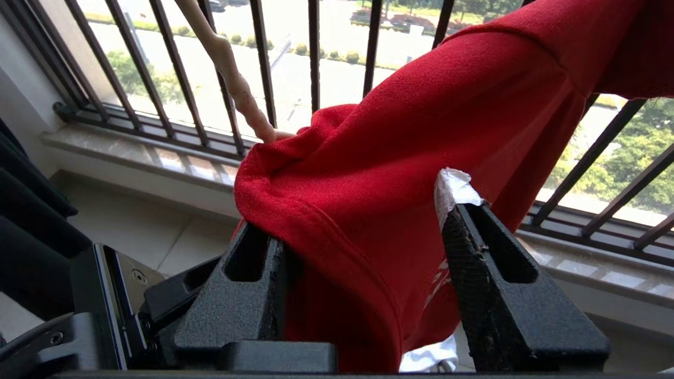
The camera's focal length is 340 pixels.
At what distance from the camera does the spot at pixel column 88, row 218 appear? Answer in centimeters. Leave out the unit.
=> 130.9
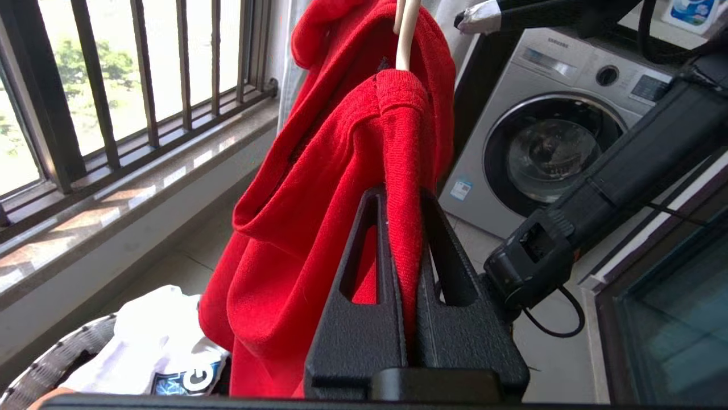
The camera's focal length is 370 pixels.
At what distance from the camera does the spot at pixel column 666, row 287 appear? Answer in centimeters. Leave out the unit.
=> 129.7
